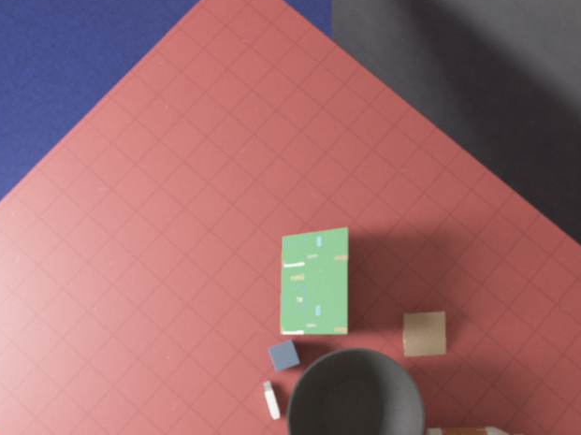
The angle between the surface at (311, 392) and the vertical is 33 degrees.
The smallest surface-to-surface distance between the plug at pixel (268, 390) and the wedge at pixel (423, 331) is 17.9 centimeters.
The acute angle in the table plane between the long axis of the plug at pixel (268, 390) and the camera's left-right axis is 72 degrees.
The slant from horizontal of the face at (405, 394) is 63 degrees.
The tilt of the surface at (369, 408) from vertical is 90 degrees.
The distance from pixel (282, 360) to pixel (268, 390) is 4.9 centimeters.
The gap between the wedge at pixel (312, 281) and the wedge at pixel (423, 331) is 7.6 centimeters.
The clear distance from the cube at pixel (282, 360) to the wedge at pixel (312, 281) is 0.7 centimeters.
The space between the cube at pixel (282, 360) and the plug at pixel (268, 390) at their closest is 1.7 centimeters.
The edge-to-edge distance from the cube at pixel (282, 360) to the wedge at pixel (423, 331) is 13.9 centimeters.
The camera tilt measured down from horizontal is 79 degrees.
